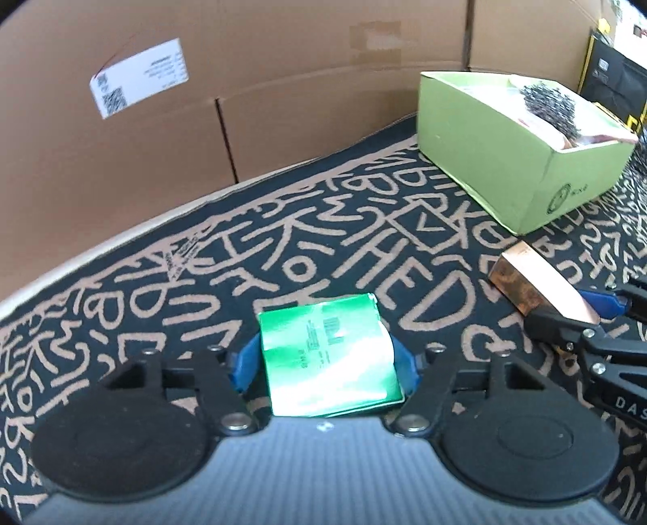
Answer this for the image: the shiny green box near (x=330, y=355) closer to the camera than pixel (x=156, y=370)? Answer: no
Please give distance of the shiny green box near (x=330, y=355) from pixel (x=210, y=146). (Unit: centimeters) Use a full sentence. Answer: Pixel (x=210, y=146) lies at a distance from the shiny green box near (x=330, y=355) of about 22.9 cm.
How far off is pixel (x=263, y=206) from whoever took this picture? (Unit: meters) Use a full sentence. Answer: The estimated depth of pixel (x=263, y=206) from the camera is 0.262 m.
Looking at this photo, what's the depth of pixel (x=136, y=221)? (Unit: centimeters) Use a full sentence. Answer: Pixel (x=136, y=221) sits 26.3 cm from the camera.
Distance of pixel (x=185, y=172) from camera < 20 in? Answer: yes
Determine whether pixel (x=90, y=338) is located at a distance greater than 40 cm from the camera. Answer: no
